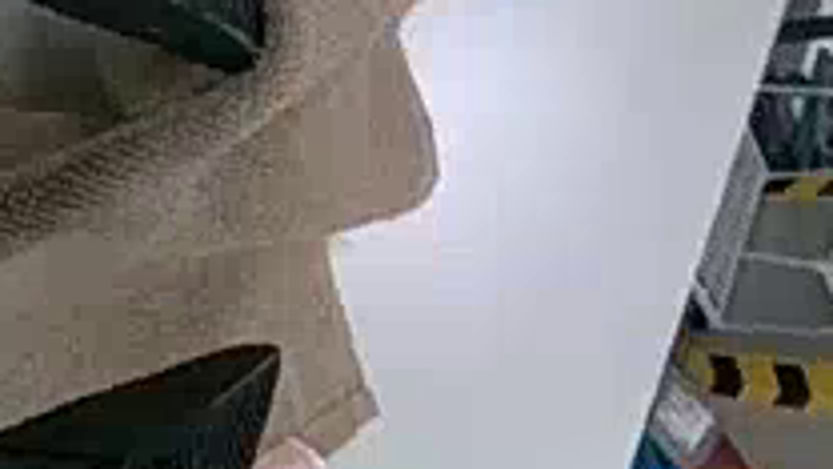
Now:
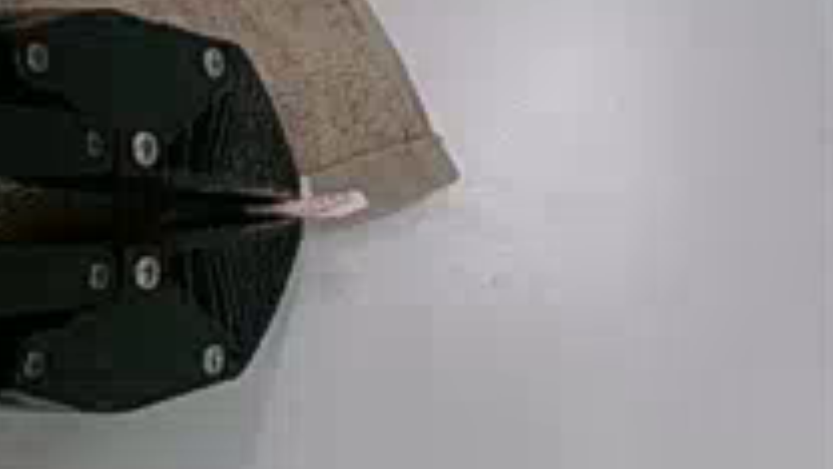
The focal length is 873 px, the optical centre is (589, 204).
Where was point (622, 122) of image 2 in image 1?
[507, 387]
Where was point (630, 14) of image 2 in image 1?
[542, 305]
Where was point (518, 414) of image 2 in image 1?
out of view
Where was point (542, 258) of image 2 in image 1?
out of view
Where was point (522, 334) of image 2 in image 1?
out of view
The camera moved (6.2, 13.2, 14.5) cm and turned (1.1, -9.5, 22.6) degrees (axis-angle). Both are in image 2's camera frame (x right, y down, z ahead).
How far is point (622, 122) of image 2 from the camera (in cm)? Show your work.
Same point in image 1: (507, 387)
Lens distortion: small
With the camera's turn undone = (507, 387) rotated by (-1.1, 9.5, -22.6) degrees = (729, 394)
Shift in y = 394 - 122 = 272 px
Pixels from centre = 394 - 204 = 190 px
Depth = (focal length * move down - pixels from centre * move ahead) / shift = (873 * 13.2 - 190 * 14.5) / 272 = (11523.6 - 2755) / 272 = 8768.6 / 272 = 32.2 cm
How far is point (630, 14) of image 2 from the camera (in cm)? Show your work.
Same point in image 1: (542, 305)
Lens distortion: small
With the camera's turn undone = (542, 305) rotated by (-1.1, 9.5, -22.6) degrees = (730, 305)
Shift in y = 305 - 14 = 291 px
Pixels from centre = 305 - 204 = 101 px
Depth = (focal length * move down - pixels from centre * move ahead) / shift = (873 * 13.2 - 101 * 14.5) / 291 = (11523.6 - 1464.5) / 291 = 10059.1 / 291 = 34.6 cm
